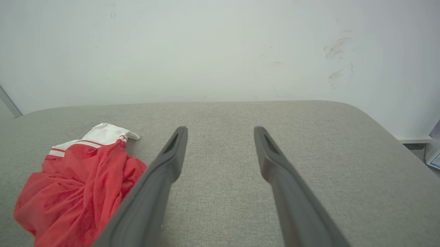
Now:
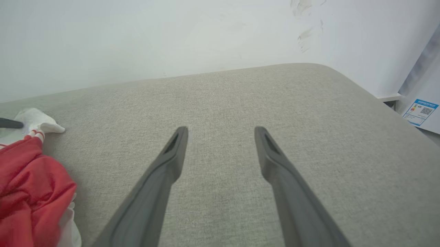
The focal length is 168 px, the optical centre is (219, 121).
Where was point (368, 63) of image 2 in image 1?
[397, 105]
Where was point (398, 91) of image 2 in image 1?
[429, 134]
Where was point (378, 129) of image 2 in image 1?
[397, 170]
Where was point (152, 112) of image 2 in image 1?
[204, 132]
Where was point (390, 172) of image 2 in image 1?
[402, 206]
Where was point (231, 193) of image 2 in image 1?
[270, 204]
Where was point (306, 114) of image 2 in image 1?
[333, 149]
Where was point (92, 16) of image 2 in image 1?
[157, 47]
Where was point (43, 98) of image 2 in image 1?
[111, 108]
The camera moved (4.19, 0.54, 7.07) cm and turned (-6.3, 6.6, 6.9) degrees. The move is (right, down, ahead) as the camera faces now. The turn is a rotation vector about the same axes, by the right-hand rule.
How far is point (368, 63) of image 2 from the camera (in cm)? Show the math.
In image 1: (397, 105)
Lens distortion: too large to triangulate
Estimated depth ≈ 61.0 cm
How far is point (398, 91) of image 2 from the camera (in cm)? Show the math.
In image 1: (429, 134)
Lens distortion: too large to triangulate
Estimated depth ≈ 70.0 cm
